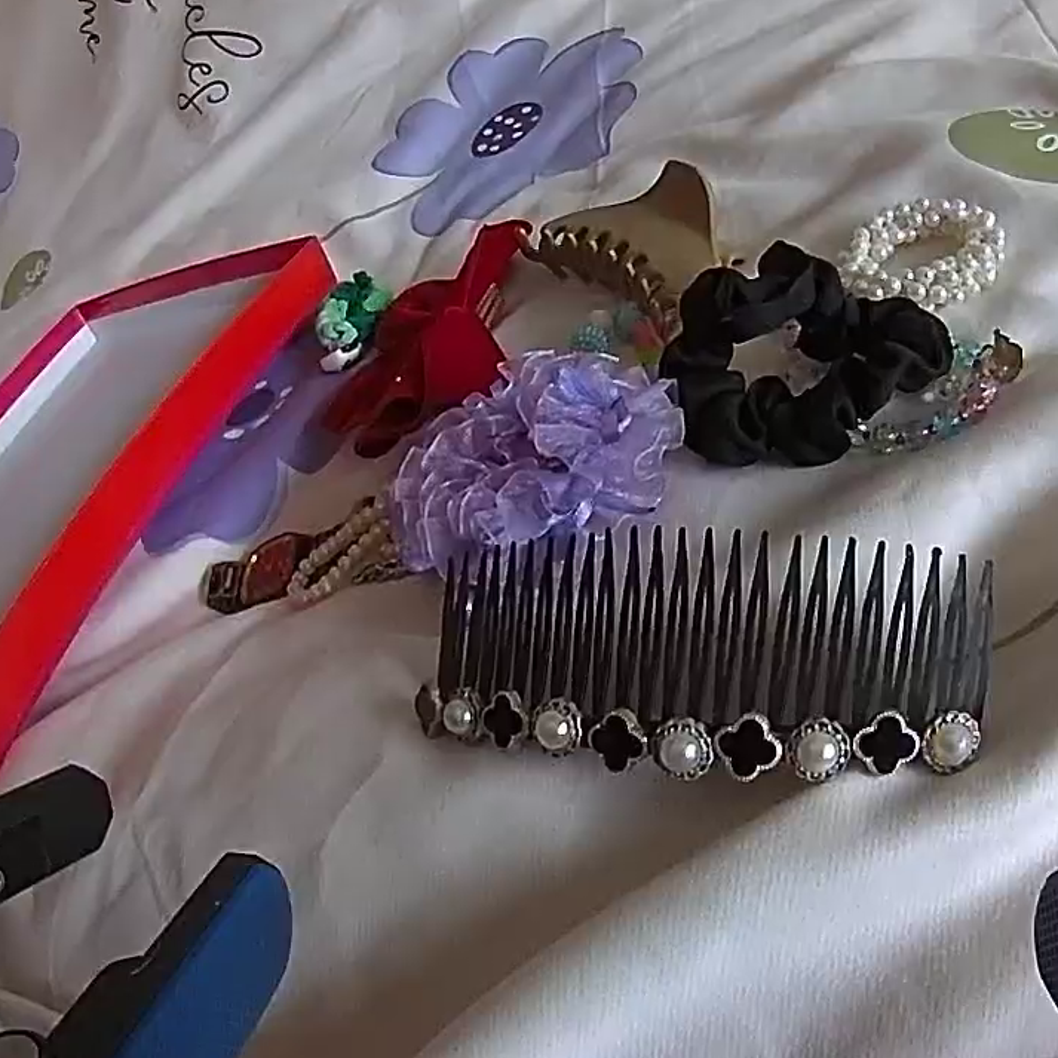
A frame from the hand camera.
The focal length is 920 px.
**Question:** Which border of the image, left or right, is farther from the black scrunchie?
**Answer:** left

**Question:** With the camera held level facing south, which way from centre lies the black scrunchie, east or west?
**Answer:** west

